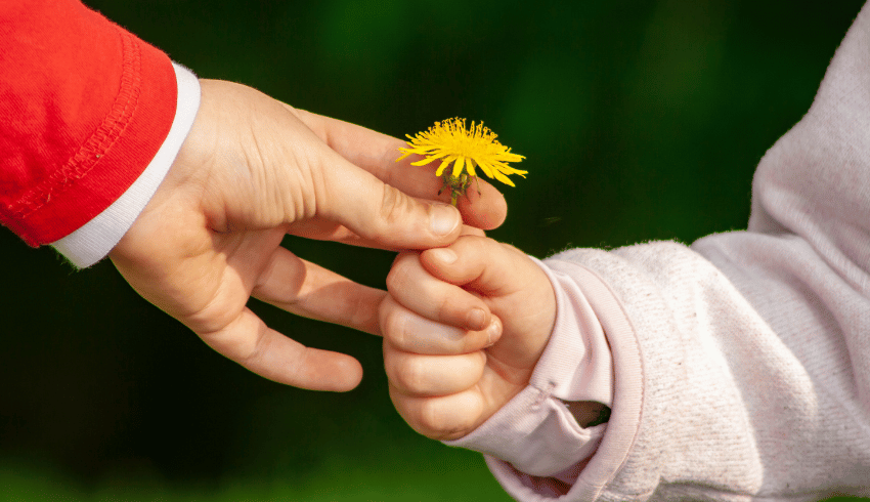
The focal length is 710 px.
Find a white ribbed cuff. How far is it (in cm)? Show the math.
Pixel: (141, 187)
Opposite edges: (78, 265), (199, 81)
Apparent size = √((199 − 78)² + (265 − 81)²) = 220 px
Real size ≈ 7.0 cm
Depth = focal length × real size ÷ apparent size = 710 × 7.0 ÷ 220 = 22.6 cm
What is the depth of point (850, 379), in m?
0.25
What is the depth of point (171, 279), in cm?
24.9
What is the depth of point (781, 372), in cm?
25.3
